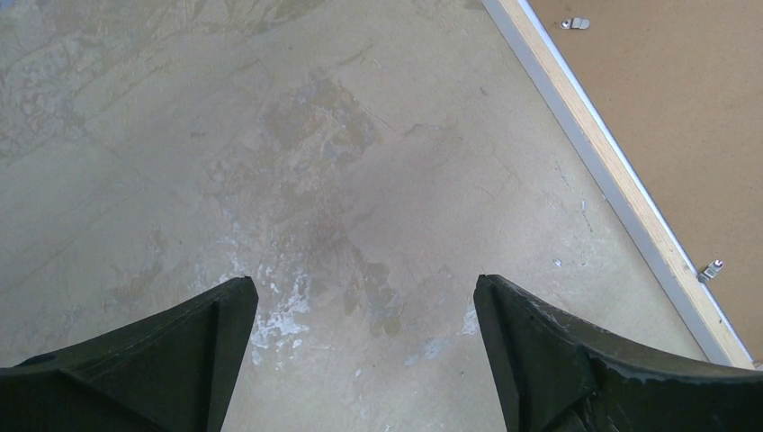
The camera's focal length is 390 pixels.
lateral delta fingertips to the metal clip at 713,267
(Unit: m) 0.281 meters to the right
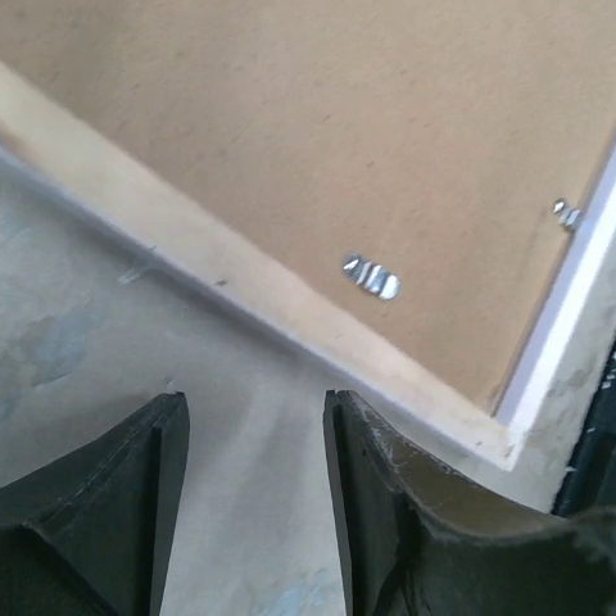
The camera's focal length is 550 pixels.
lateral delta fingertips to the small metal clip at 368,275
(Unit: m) 0.033 meters to the right
